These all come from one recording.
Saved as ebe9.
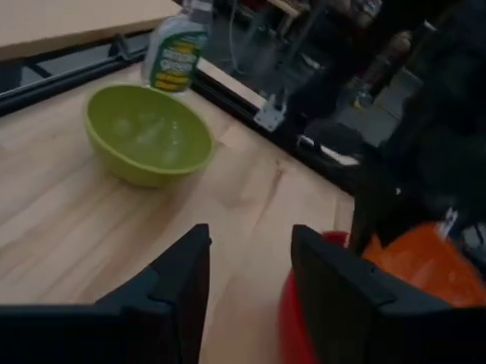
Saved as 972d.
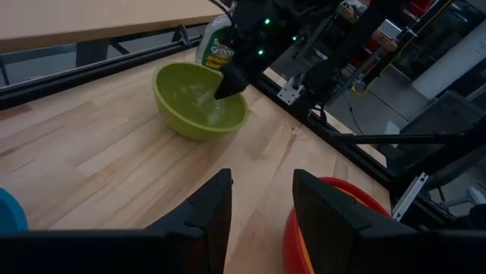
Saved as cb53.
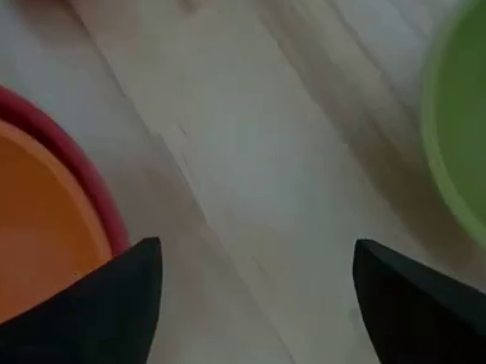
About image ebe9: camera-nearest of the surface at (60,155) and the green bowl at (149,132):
surface at (60,155)
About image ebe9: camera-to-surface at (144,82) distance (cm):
65.2
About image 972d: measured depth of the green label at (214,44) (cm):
62.8
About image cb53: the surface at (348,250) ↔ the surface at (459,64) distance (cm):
13.6
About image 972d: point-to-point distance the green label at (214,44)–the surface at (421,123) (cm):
154.8
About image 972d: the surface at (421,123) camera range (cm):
157.5
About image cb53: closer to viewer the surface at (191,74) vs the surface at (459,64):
surface at (459,64)
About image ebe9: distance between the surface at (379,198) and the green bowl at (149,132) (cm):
37.1
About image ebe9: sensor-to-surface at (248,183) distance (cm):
61.0
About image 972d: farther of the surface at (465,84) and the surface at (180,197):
surface at (465,84)
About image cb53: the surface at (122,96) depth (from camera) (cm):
30.9
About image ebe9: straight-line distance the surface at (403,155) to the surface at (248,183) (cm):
36.7
